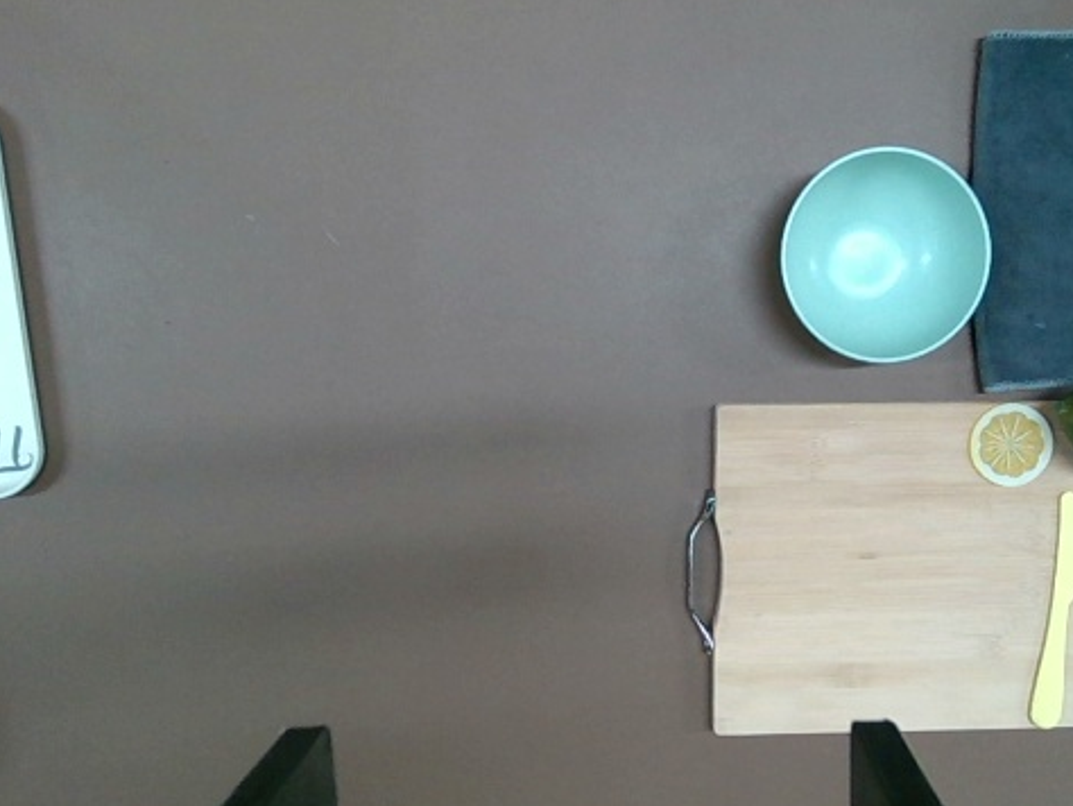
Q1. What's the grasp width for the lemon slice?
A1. The width of the lemon slice is 5.8 centimeters.

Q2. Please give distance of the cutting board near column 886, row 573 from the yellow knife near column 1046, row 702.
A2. The segment joining the cutting board near column 886, row 573 and the yellow knife near column 1046, row 702 has a length of 15.6 centimeters.

